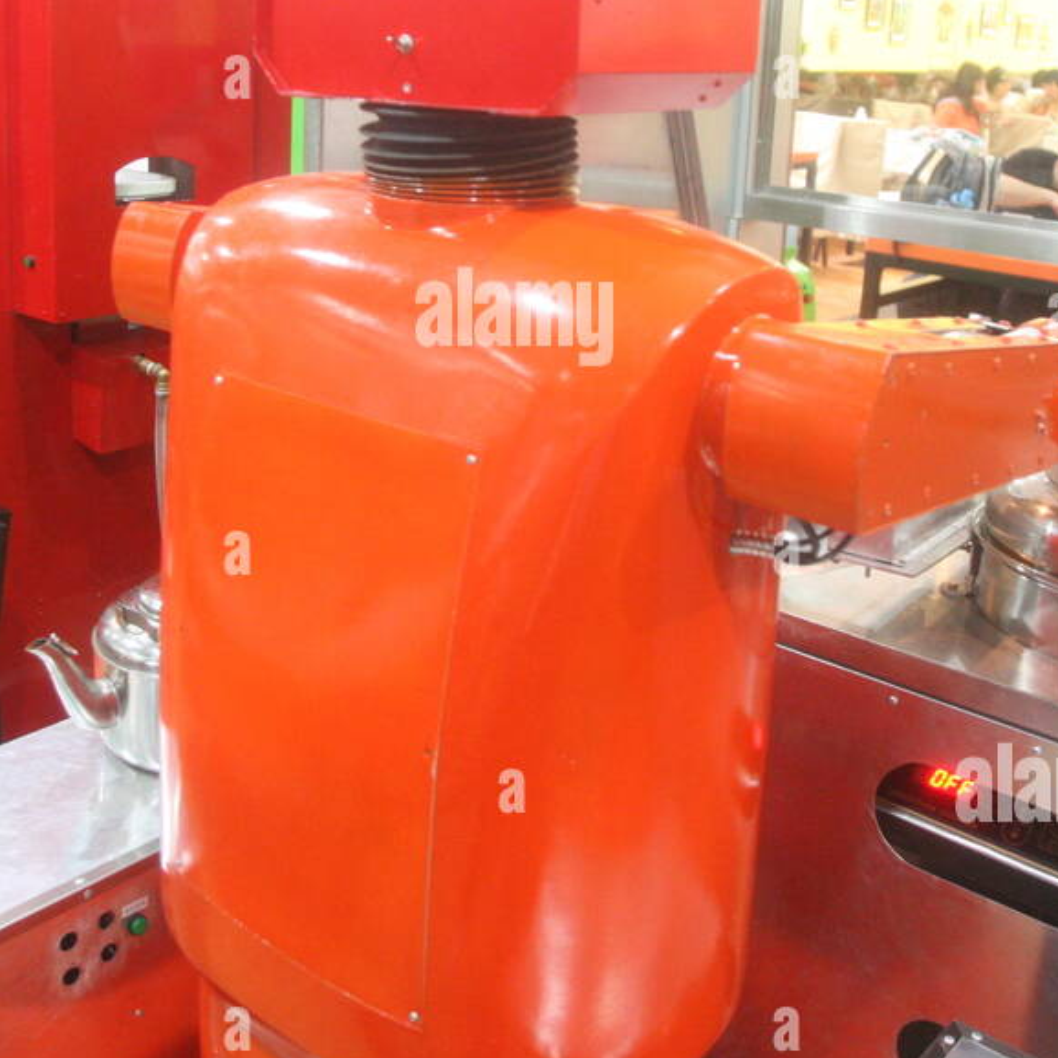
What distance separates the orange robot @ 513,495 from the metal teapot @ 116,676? It's about 0.80 m.
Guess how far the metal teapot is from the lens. It's roughly 2.01 m from the lens.
